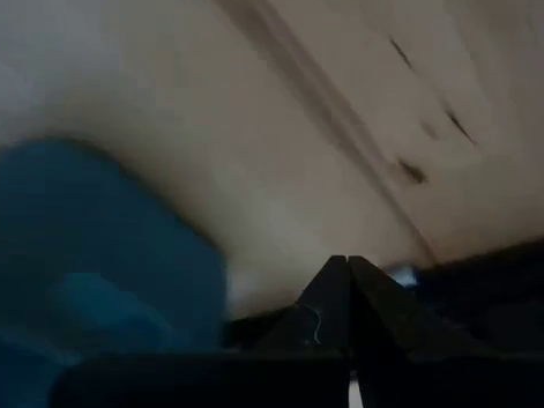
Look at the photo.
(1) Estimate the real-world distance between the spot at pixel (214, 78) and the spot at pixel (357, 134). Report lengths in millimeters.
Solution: 54
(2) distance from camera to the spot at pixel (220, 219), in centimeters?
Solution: 18.2
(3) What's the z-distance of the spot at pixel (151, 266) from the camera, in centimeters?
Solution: 16.2
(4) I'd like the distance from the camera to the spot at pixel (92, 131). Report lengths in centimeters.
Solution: 16.1
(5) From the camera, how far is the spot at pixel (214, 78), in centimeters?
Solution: 13.2
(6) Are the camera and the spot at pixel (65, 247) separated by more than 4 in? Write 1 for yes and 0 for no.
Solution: 1
